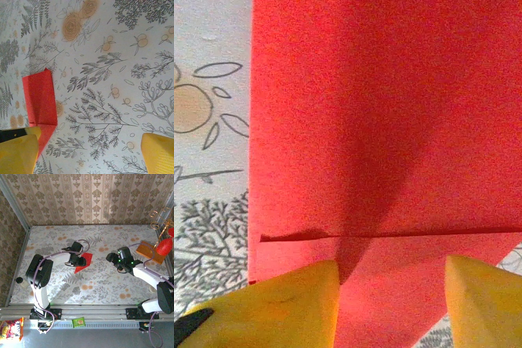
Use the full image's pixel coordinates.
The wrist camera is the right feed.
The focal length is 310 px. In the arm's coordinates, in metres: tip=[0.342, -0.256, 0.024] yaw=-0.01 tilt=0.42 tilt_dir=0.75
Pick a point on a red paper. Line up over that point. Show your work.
Red paper: pixel (400, 113)
Going straight down, the gripper lands at: (387, 265)
Error right in the image ≈ 0.004 m
Error up in the image ≈ 0.049 m
Image right, in the arm's axes = (cos(yaw), sin(yaw)) = (cos(-0.01), sin(-0.01)) = (1.000, -0.010)
Image up, in the arm's axes = (-sin(yaw), cos(yaw)) = (0.010, 1.000)
Move = error right × image right + error up × image up = 0.004 × (1.000, -0.010) + 0.049 × (0.010, 1.000) = (0.004, 0.049) m
New position = tip + move = (0.342, -0.256) + (0.004, 0.049) = (0.346, -0.207) m
Distance to move = √(0.004² + 0.049²) = 0.049 m
Lined up already (within 0.02 m)? 0.049 ≥ 0.02, so no
